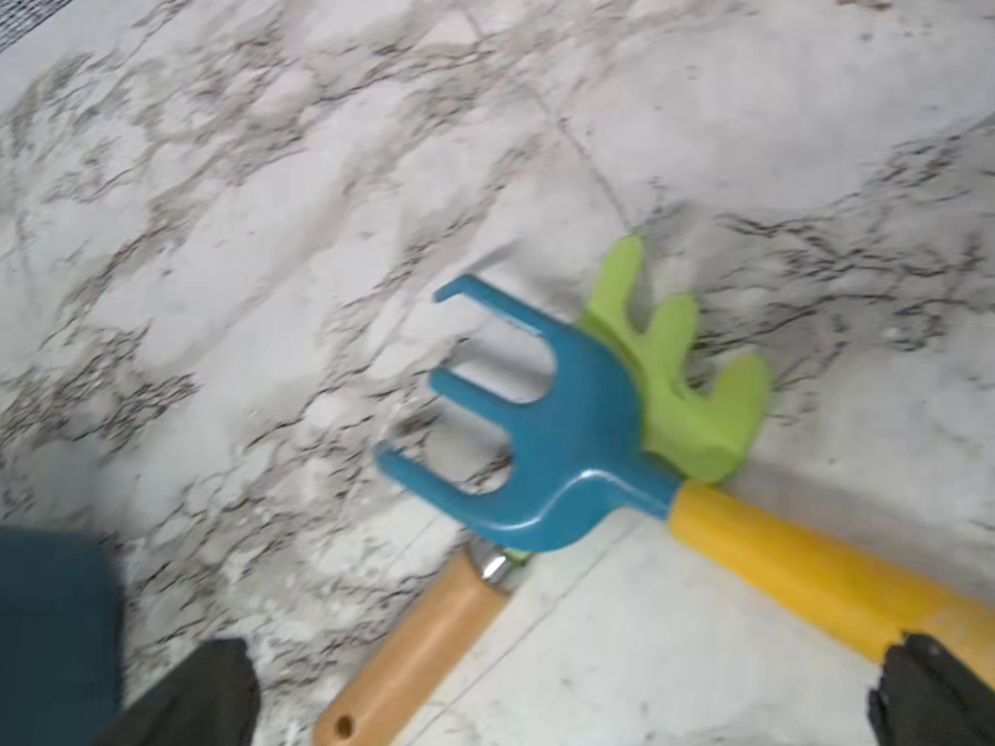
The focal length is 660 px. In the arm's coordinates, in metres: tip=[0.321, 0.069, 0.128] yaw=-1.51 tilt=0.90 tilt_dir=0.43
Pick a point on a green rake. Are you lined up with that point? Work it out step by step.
Green rake: pixel (687, 399)
Going straight down, the gripper lands at: (734, 625)
Error right in the picture ≈ -0.008 m
Error up in the picture ≈ 0.063 m
Picture right, in the arm's axes = (cos(yaw), sin(yaw)) = (cos(-1.51), sin(-1.51)) = (0.061, -0.998)
Picture up, in the arm's axes = (-sin(yaw), cos(yaw)) = (0.998, 0.061)
Move = error right · picture right + error up · picture up = -0.008 · (0.061, -0.998) + 0.063 · (0.998, 0.061) = (0.062, 0.012) m
Target = tip + move = (0.321, 0.069) + (0.062, 0.012) = (0.383, 0.081) m
Distance to move = √(0.062² + 0.012²) = 0.063 m
Lined up (within 0.02 m)? 0.063 ≥ 0.02, so no
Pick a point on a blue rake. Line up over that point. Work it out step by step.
Blue rake: pixel (544, 452)
Going straight down, the gripper lands at: (734, 625)
Error right in the picture ≈ -0.052 m
Error up in the picture ≈ 0.047 m
Picture right, in the arm's axes = (cos(yaw), sin(yaw)) = (cos(-1.51), sin(-1.51)) = (0.061, -0.998)
Picture up, in the arm's axes = (-sin(yaw), cos(yaw)) = (0.998, 0.061)
Move = error right · picture right + error up · picture up = -0.052 · (0.061, -0.998) + 0.047 · (0.998, 0.061) = (0.044, 0.055) m
Target = tip + move = (0.321, 0.069) + (0.044, 0.055) = (0.365, 0.124) m
Distance to move = √(0.044² + 0.055²) = 0.070 m
Lined up before moving (within 0.02 m)? 0.070 ≥ 0.02, so no
